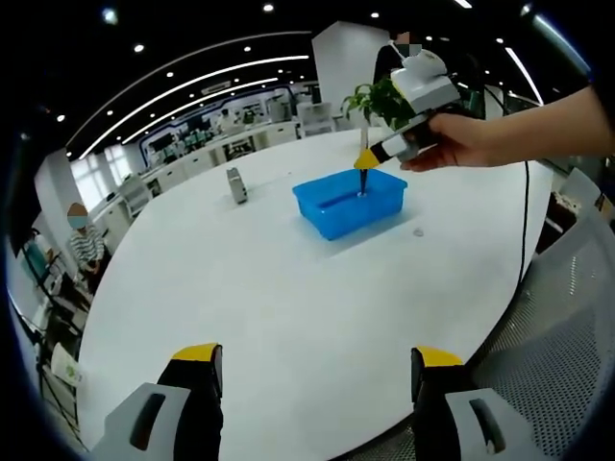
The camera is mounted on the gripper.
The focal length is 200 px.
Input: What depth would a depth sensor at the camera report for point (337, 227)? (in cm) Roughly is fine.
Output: 29
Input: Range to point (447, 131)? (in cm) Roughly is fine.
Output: 16
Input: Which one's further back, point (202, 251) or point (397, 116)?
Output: point (397, 116)
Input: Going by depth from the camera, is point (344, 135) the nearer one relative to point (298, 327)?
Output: nope
